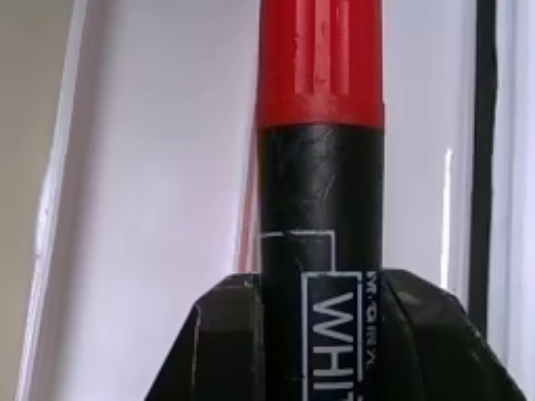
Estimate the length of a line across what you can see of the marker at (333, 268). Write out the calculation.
Physical size ~ 1.6 cm
Edges: (262, 268), (379, 268)
Size in pixels = 379 - 262 = 117 px
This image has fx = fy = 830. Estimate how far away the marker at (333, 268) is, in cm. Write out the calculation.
Distance from the camera = focal length * physical size / size in pixels = 830 * 1.6 / 117 = 11.4 cm
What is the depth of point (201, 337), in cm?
10.1
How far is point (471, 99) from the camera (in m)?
0.171
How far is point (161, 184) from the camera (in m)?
0.162
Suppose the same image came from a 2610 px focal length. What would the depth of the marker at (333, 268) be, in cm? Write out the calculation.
Distance from the camera = focal length * physical size / size in pixels = 2610 * 1.6 / 117 = 35.7 cm
